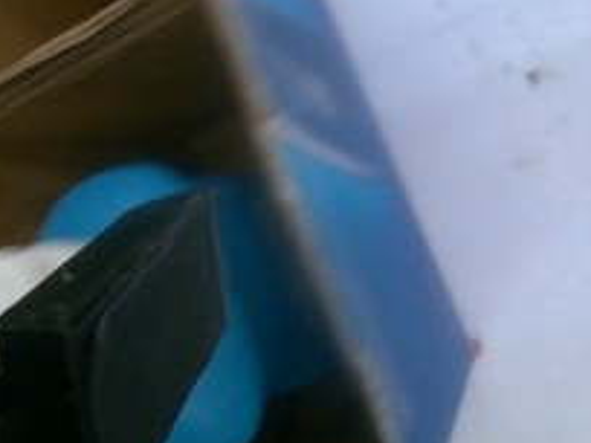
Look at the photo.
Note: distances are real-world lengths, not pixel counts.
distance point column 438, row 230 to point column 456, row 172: 3.0 centimeters.
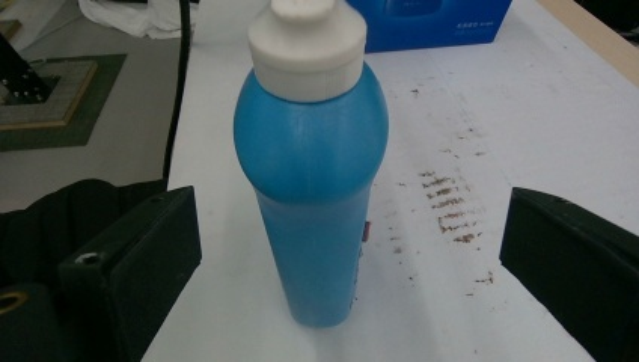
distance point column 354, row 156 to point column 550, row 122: 32.9 centimeters.
